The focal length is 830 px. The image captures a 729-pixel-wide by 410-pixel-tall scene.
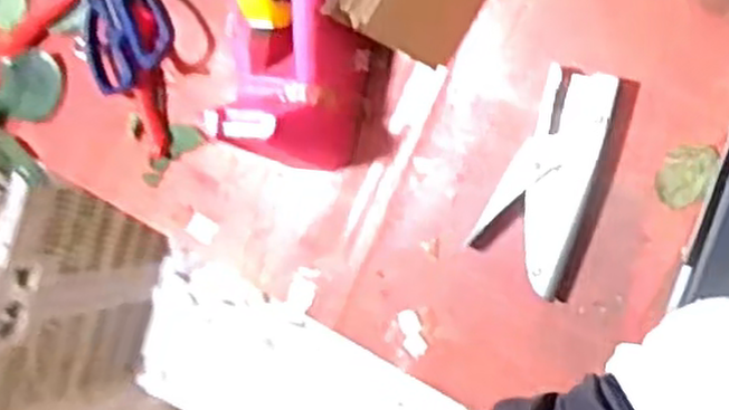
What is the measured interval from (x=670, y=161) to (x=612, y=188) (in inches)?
1.73

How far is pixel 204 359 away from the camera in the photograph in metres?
1.517

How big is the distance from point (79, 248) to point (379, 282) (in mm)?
916

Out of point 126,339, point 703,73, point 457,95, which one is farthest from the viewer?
point 126,339

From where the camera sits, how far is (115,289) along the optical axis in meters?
1.496

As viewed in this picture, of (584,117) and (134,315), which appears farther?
(134,315)

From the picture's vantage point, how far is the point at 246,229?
2.181 ft

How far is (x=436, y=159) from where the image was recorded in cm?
58.6

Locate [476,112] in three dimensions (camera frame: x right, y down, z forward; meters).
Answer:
(0.079, -0.065, 0.578)

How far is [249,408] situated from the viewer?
146.4cm

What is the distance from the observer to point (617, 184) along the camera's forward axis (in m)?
0.546

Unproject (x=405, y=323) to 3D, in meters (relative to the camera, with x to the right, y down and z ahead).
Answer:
(0.032, 0.081, 0.599)

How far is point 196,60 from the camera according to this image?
0.664m

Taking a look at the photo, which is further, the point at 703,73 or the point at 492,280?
the point at 492,280

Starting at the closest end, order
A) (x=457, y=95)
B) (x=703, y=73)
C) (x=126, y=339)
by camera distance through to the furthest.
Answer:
(x=703, y=73) → (x=457, y=95) → (x=126, y=339)

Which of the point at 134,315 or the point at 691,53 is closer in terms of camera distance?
the point at 691,53

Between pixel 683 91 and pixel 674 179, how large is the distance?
0.060 meters

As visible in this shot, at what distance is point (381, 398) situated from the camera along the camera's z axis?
4.704 feet

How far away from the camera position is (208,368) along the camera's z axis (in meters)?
1.512

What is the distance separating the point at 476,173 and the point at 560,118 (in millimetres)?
77

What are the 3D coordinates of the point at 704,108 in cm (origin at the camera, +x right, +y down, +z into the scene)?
(22.7, -6.3, 52.2)

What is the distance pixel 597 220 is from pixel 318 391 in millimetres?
948

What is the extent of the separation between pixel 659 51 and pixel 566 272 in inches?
6.38
